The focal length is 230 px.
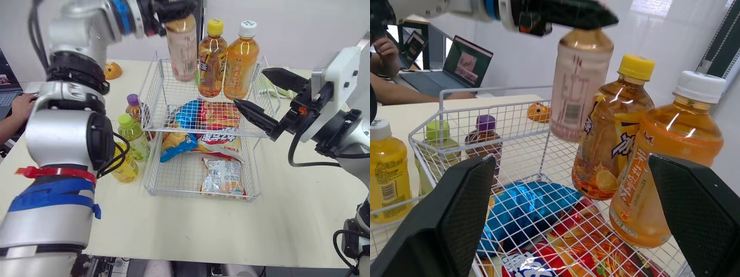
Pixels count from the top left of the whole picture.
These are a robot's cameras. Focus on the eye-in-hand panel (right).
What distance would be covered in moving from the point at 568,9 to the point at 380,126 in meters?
0.264

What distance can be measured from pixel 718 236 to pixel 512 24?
241mm

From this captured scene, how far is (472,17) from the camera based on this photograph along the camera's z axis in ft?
0.833

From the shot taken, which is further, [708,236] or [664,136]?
[664,136]

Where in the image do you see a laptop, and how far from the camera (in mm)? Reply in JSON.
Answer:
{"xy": [465, 60], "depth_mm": 1180}

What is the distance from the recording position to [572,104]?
9.97 inches

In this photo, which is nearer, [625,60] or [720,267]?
[720,267]

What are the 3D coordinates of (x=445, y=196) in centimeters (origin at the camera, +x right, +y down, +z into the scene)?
(-3.1, 1.6, 6.3)

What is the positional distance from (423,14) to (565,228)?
0.307 metres

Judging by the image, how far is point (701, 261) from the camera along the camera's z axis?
0.226ft

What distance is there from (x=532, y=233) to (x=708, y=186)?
0.849 ft

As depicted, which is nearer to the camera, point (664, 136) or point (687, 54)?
point (664, 136)

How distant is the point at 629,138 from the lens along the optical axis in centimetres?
21.8

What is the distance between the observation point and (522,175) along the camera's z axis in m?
0.486

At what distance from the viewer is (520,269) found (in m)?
0.237

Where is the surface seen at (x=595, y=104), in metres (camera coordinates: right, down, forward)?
(0.039, -0.035, 0.223)

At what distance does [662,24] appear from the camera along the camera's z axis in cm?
69.3

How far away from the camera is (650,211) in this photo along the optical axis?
18.8 cm
